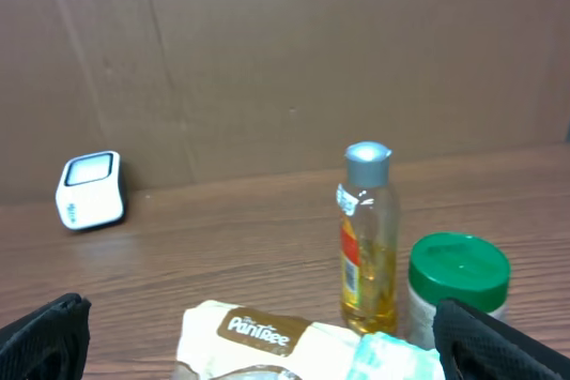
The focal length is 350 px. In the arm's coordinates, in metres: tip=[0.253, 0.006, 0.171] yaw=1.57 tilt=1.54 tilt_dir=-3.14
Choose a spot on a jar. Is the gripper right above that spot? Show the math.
Jar: at (458, 278)
Spot straight below the gripper: below the picture
Offset right in the picture ≈ 0.116 m
Offset up in the picture ≈ 0.114 m
Picture right, in the arm's axes = (cos(yaw), sin(yaw)) = (cos(1.57), sin(1.57)) = (0.001, 1.000)
Picture up, in the arm's axes = (-sin(yaw), cos(yaw)) = (-1.000, 0.001)
Move = offset right × picture right + offset up × picture up = 0.116 × (0.001, 1.000) + 0.114 × (-1.000, 0.001) = (-0.114, 0.116) m
Goal = tip + move = (0.253, 0.006) + (-0.114, 0.116) = (0.139, 0.122) m
Distance to move = √((-0.114)² + 0.116²) = 0.163 m
Lined up (within 0.02 m)? 0.163 ≥ 0.02, so no
